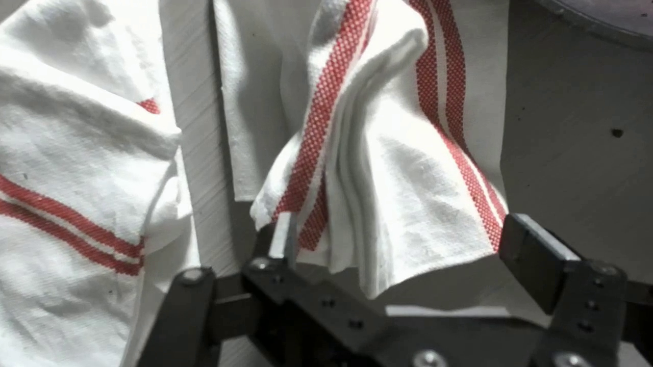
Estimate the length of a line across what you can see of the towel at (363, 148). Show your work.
Physical size: about 15.8 cm
Edges: (229, 148), (500, 148)
Size in pixels = 500 - 229 = 271 px
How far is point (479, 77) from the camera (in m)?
0.204
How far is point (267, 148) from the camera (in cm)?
22.3
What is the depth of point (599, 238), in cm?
23.7
